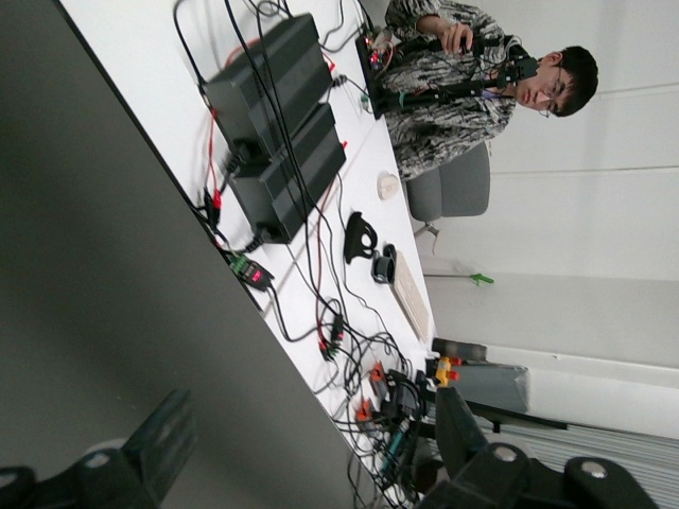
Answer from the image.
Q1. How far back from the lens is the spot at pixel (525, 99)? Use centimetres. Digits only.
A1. 131.2

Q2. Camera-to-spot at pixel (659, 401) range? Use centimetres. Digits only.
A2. 208.2

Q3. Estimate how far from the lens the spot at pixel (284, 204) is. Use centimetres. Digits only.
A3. 59.3

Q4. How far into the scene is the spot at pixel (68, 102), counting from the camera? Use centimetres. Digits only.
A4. 37.2

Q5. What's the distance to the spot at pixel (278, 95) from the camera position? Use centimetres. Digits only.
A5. 56.5

